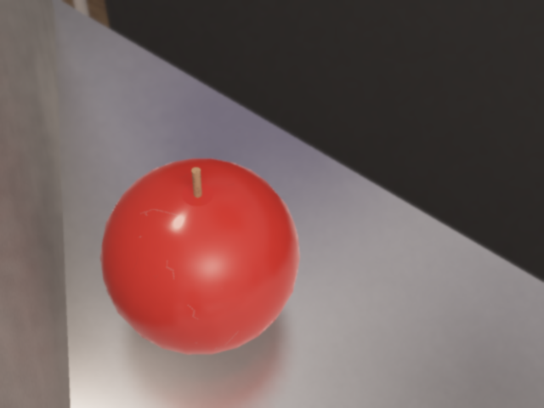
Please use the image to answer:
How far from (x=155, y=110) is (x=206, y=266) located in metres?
0.146

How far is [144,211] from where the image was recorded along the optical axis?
0.550 feet

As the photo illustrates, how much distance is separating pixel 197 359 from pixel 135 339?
2.4 centimetres

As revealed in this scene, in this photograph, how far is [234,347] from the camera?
18.1 centimetres

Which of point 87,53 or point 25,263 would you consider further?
point 87,53

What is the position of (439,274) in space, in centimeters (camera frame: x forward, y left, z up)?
(22.8, -6.7, -2.8)

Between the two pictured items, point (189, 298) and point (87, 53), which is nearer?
point (189, 298)

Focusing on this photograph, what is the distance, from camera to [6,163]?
0.155m

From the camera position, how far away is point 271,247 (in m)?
0.170

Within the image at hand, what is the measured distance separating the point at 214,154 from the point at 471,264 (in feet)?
0.404

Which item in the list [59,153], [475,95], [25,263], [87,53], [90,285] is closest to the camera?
[25,263]

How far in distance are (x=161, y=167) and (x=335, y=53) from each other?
1.641 ft

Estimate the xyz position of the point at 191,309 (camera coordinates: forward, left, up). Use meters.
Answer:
(0.162, 0.023, -0.030)

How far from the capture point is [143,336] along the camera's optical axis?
179 mm

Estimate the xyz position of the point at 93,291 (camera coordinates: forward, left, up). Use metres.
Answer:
(0.214, 0.067, -0.033)

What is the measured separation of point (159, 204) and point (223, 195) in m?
0.019

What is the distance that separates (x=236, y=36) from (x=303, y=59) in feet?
0.353

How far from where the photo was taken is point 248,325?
0.172 metres

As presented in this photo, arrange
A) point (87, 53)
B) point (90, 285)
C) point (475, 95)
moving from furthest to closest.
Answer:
1. point (475, 95)
2. point (87, 53)
3. point (90, 285)

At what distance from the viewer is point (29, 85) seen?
0.211 m

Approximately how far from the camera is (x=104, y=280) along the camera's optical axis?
0.177 m

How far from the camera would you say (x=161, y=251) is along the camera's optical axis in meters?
0.161

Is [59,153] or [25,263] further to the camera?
[59,153]
